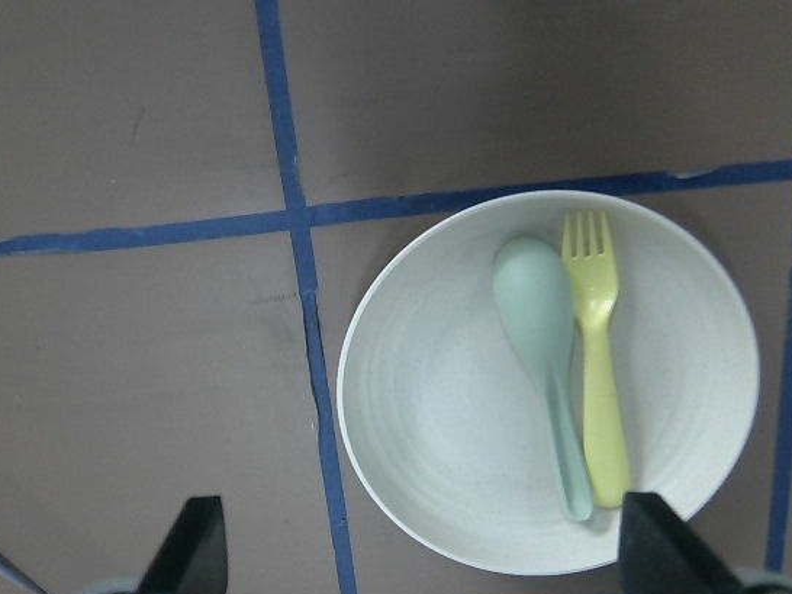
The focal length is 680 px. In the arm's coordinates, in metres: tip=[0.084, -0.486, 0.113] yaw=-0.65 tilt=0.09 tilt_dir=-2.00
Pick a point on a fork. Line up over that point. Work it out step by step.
Fork: at (588, 254)
Where the gripper would land: (397, 322)
Gap right in the image ~ 0.086 m
Gap up in the image ~ 0.032 m
Image right, in the arm's axes = (cos(yaw), sin(yaw)) = (cos(-0.65), sin(-0.65)) = (0.796, -0.605)
Image up, in the arm's axes = (-sin(yaw), cos(yaw)) = (0.605, 0.796)
Move = gap right * image right + gap up * image up = 0.086 * (0.796, -0.605) + 0.032 * (0.605, 0.796) = (0.088, -0.027) m
Goal = tip + move = (0.084, -0.486) + (0.088, -0.027) = (0.172, -0.513) m
Length of the move = sqrt(0.088**2 + (-0.027)**2) = 0.092 m
Lined up already (within 0.02 m)? 0.092 >= 0.02, so no
